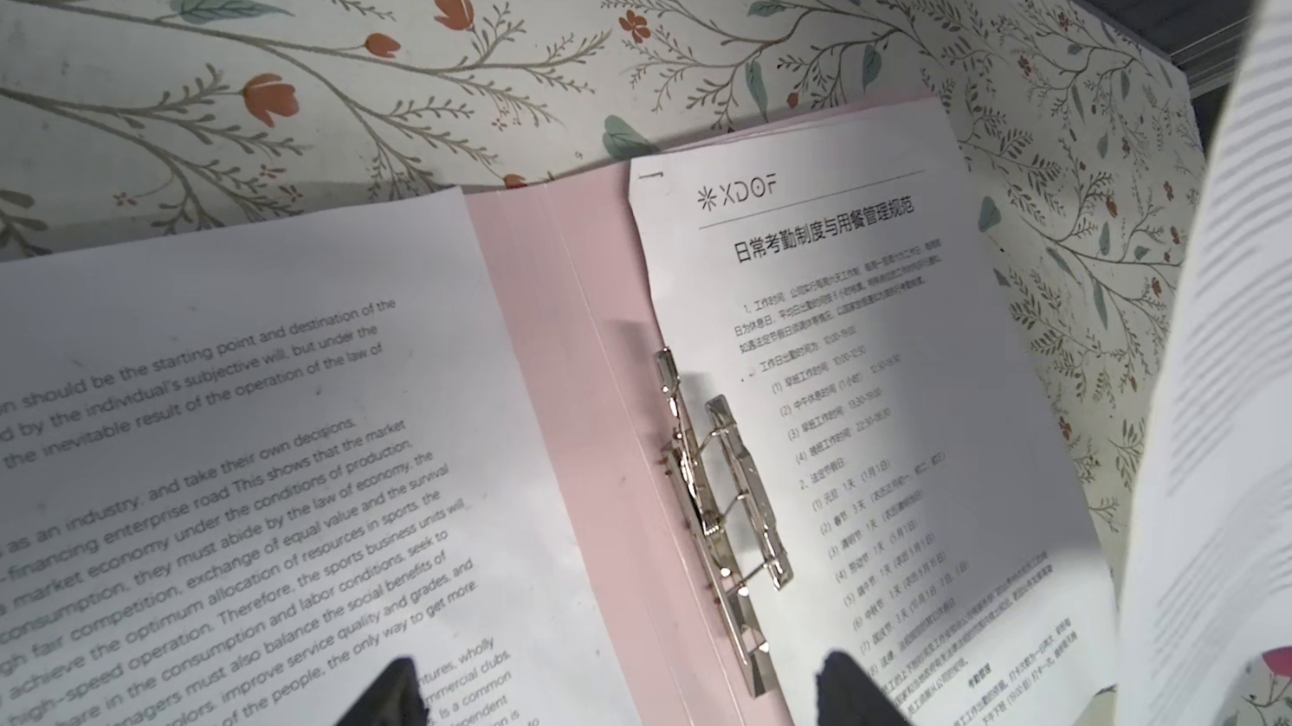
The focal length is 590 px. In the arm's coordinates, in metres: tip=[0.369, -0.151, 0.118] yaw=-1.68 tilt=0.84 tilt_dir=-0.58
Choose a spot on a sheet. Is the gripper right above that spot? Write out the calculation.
Sheet: pixel (828, 302)
Spot straight below the gripper: (469, 613)
Offset right in the picture ≈ 0.155 m
Offset up in the picture ≈ 0.116 m
Picture right, in the arm's axes = (cos(yaw), sin(yaw)) = (cos(-1.68), sin(-1.68)) = (-0.109, -0.994)
Picture up, in the arm's axes = (-sin(yaw), cos(yaw)) = (0.994, -0.109)
Move = offset right × picture right + offset up × picture up = 0.155 × (-0.109, -0.994) + 0.116 × (0.994, -0.109) = (0.098, -0.167) m
Goal = tip + move = (0.369, -0.151) + (0.098, -0.167) = (0.467, -0.318) m
Distance to move = √(0.098² + (-0.167)²) = 0.194 m
Lined up (within 0.02 m)? 0.194 ≥ 0.02, so no
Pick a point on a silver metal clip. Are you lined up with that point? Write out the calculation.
Silver metal clip: pixel (683, 453)
Spot straight below the gripper: (469, 613)
Offset right in the picture ≈ 0.076 m
Offset up in the picture ≈ 0.048 m
Picture right, in the arm's axes = (cos(yaw), sin(yaw)) = (cos(-1.68), sin(-1.68)) = (-0.109, -0.994)
Picture up, in the arm's axes = (-sin(yaw), cos(yaw)) = (0.994, -0.109)
Move = offset right × picture right + offset up × picture up = 0.076 × (-0.109, -0.994) + 0.048 × (0.994, -0.109) = (0.039, -0.081) m
Goal = tip + move = (0.369, -0.151) + (0.039, -0.081) = (0.408, -0.232) m
Distance to move = √(0.039² + (-0.081)²) = 0.090 m
Lined up (within 0.02 m)? 0.090 ≥ 0.02, so no
